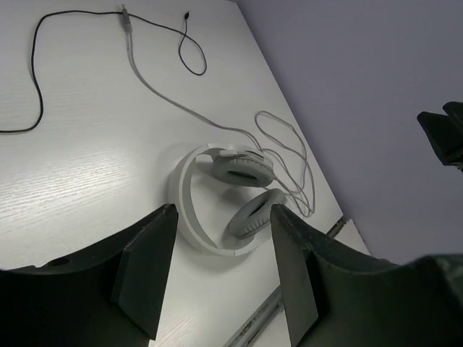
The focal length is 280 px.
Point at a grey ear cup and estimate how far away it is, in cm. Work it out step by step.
Pixel: (251, 218)
Edge pixels: (233, 235), (282, 193)
Apparent size = √((282 − 233)² + (235 − 193)²) = 65 px
Actual size ≈ 10.9 cm
Depth = focal length × actual size / apparent size = 280 × 10.9 / 65 = 47.0 cm
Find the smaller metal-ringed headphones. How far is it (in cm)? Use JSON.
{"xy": [239, 165], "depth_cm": 46.4}
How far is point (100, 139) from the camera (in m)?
0.40
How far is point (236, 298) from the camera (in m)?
0.46
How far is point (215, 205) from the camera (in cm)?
49.8
